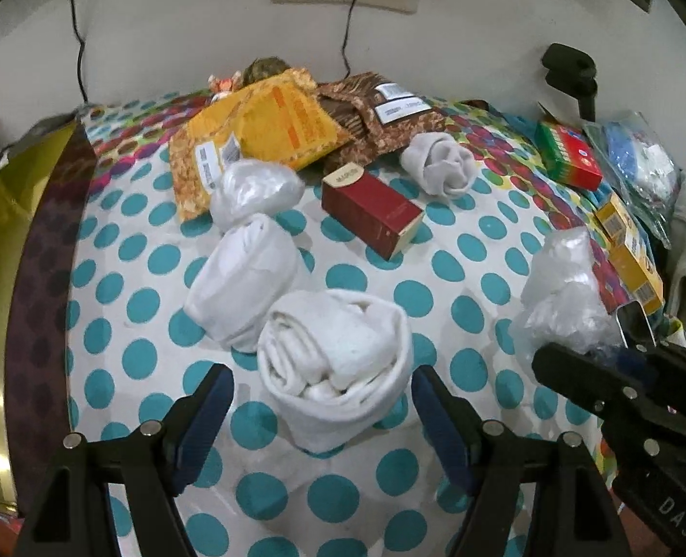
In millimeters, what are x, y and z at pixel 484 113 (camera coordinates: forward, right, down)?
(340, 204, -234)

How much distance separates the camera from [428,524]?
106 millimetres

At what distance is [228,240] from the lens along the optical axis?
13.0 centimetres

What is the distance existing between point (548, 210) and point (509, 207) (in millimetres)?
60

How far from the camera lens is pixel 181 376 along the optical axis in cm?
13.3

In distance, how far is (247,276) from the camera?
0.12m

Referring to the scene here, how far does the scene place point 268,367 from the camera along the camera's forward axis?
0.10 m

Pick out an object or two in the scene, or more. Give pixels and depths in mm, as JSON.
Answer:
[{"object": "yellow snack packet", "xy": [259, 136], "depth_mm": 176}, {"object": "brown packets", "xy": [375, 116], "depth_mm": 202}, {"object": "polka-dot cloth", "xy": [462, 261], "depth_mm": 191}, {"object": "dark red box", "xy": [370, 208], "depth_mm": 168}]

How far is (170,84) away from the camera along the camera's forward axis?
0.958 feet

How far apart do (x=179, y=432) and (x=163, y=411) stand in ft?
0.25

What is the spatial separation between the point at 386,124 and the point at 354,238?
98mm

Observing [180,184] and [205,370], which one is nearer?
[205,370]

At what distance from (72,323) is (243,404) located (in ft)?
0.44

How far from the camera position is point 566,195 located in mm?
266

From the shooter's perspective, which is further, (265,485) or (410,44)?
(410,44)

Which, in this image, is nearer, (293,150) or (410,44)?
(293,150)

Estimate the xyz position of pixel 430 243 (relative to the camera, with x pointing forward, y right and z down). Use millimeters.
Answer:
(195, 60, -23)

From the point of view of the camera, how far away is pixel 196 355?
0.459 ft
